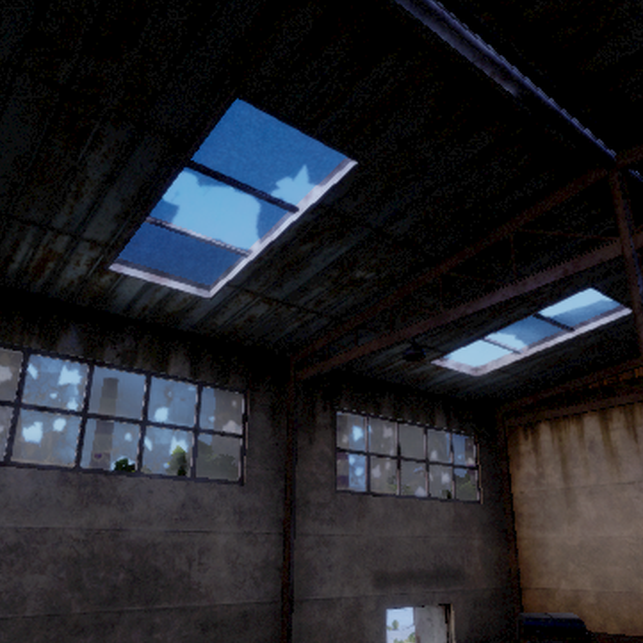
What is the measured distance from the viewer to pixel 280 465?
12549mm

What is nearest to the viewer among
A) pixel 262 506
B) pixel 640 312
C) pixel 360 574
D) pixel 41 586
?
pixel 640 312

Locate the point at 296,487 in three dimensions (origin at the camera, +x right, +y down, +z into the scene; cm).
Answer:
(-53, 376, 1263)

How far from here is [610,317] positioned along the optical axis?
12.7 m

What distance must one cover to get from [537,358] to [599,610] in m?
6.72

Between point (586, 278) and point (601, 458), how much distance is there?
6.56 metres

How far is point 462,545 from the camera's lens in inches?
601

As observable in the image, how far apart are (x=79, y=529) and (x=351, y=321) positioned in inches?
252

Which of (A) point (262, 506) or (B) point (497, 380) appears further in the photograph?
(B) point (497, 380)

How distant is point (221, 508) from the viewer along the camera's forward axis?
11407 millimetres

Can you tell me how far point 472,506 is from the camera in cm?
1599

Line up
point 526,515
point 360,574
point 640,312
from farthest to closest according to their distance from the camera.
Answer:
point 526,515
point 360,574
point 640,312

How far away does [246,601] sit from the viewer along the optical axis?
1110cm

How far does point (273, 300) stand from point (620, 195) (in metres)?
6.22

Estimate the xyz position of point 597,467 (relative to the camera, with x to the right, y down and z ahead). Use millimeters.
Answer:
(7581, 4025, 15070)

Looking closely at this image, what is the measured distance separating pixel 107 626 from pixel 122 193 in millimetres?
7141

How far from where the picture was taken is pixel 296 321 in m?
12.0

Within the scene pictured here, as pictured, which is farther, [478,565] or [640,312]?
[478,565]

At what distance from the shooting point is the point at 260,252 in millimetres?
9671

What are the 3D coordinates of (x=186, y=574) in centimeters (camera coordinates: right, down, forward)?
(-254, 481, 1057)

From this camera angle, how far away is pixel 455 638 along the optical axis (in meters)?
14.1

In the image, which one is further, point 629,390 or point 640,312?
point 629,390

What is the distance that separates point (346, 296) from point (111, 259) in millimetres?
4293
